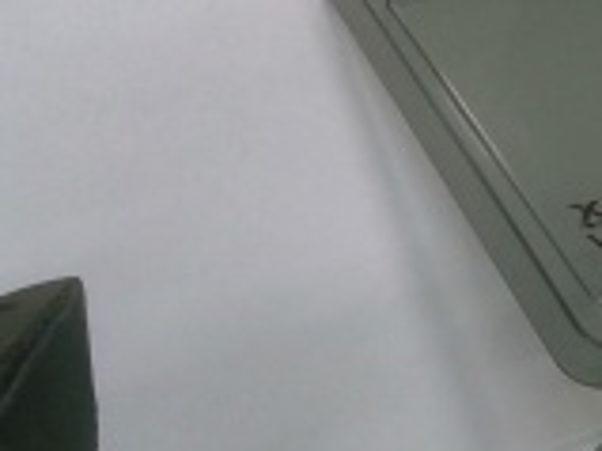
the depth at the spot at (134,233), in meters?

0.169 meters.

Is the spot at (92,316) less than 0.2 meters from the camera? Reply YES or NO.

YES.

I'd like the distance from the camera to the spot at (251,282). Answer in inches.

6.5 inches.

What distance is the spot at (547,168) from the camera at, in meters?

0.188 meters.

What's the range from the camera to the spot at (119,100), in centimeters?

18.8 centimeters.

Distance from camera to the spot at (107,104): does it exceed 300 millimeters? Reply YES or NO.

NO.

